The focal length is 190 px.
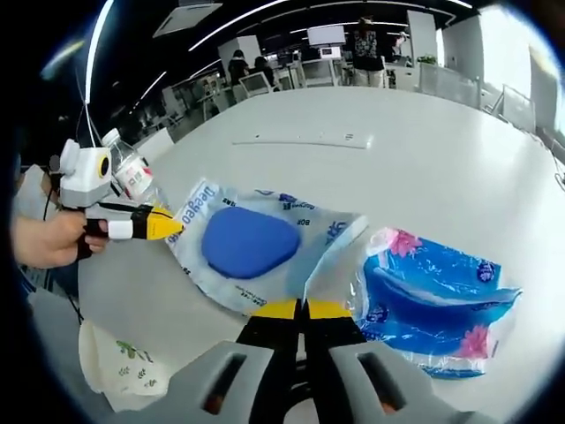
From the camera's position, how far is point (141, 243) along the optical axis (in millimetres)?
226

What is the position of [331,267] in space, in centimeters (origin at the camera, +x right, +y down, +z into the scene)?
(2.4, 3.5, 12.5)

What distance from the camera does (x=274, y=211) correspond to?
0.188m

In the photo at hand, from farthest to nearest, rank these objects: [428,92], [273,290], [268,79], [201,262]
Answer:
[268,79], [428,92], [201,262], [273,290]

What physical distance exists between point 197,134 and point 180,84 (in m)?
5.081

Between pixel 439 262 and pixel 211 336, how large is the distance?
0.198m

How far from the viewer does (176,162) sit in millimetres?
423

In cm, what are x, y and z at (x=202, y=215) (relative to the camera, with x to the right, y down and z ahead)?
(-11.5, -0.2, 20.8)

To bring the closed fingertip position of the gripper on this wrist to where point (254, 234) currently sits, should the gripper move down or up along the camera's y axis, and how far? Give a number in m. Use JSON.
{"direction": "up", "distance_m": 0.038}

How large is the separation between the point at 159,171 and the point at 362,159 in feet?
1.747

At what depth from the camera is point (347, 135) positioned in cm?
30.0

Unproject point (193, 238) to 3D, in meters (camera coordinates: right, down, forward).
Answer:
(-0.118, 0.025, 0.190)

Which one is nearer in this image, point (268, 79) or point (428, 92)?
point (428, 92)

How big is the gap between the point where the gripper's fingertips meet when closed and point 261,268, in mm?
46

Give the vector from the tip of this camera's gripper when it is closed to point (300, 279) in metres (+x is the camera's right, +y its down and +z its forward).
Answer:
(-0.008, -0.008, 0.006)

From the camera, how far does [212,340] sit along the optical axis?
12.0 centimetres

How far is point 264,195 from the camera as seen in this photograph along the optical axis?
7.99 inches

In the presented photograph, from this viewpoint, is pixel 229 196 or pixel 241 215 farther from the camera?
pixel 229 196

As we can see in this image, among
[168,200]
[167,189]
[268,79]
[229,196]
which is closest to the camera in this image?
[229,196]

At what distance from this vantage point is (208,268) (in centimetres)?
16.2

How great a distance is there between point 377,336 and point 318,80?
2690 mm

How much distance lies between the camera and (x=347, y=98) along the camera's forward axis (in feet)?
1.610

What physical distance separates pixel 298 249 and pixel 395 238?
0.080m

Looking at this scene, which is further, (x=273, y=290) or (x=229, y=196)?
(x=229, y=196)

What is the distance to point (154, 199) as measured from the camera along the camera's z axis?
0.776 feet

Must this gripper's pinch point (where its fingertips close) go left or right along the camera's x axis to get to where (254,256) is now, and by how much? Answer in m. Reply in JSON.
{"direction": "left", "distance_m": 0.047}

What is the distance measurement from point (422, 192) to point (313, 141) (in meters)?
0.197
